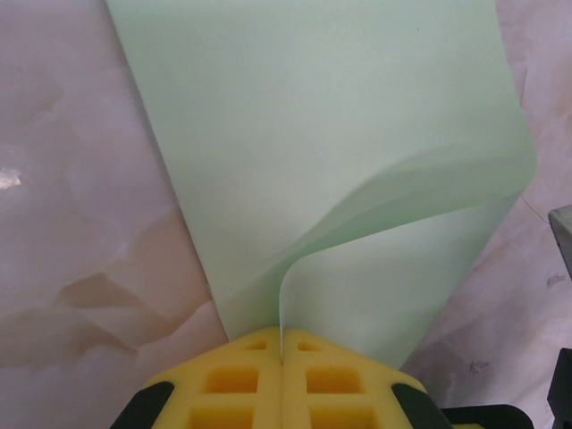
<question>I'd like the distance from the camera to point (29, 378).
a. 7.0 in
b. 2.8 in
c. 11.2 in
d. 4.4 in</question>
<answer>b.</answer>
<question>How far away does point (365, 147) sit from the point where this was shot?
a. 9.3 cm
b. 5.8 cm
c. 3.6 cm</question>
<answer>a.</answer>
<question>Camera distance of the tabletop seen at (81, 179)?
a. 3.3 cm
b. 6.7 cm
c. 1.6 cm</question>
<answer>b.</answer>
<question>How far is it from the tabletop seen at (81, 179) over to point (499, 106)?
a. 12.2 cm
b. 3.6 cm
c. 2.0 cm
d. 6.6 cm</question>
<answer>a.</answer>
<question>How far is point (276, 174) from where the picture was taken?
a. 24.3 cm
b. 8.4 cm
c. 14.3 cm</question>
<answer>b.</answer>
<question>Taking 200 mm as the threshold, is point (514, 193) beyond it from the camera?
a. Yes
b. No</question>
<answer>b.</answer>
